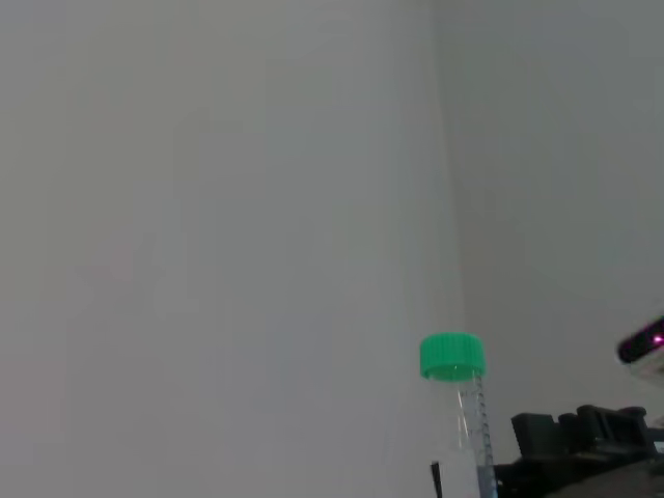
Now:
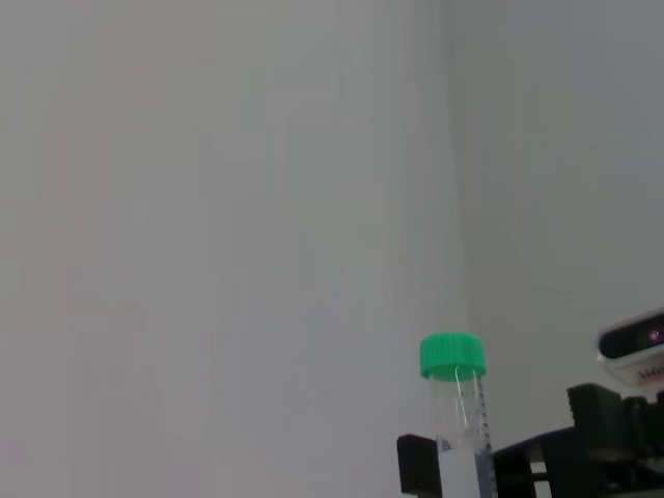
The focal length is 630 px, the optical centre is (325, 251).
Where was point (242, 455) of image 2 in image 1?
[241, 444]
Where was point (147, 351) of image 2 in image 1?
[142, 343]
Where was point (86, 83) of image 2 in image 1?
[68, 74]
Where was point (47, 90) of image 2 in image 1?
[28, 83]
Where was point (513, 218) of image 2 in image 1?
[503, 197]
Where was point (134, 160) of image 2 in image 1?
[120, 151]
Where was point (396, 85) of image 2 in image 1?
[383, 66]
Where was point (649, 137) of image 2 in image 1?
[637, 112]
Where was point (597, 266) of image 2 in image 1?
[587, 242]
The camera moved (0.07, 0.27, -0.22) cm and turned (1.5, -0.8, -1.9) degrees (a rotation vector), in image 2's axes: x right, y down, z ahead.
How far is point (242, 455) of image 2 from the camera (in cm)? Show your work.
Same point in image 1: (241, 444)
Lens distortion: small
Corrected for the turn = (241, 444) rotated by (-1.5, 0.8, 1.9) degrees = (243, 459)
Parallax in y = 459 − 455 = 4 px, too small to triangulate
Estimated depth ≈ 54.3 cm
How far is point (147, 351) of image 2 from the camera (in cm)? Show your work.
Same point in image 1: (142, 343)
Lens distortion: small
Corrected for the turn = (142, 343) rotated by (-1.5, 0.8, 1.9) degrees = (148, 354)
Parallax in y = 354 − 351 = 3 px, too small to triangulate
Estimated depth ≈ 50.0 cm
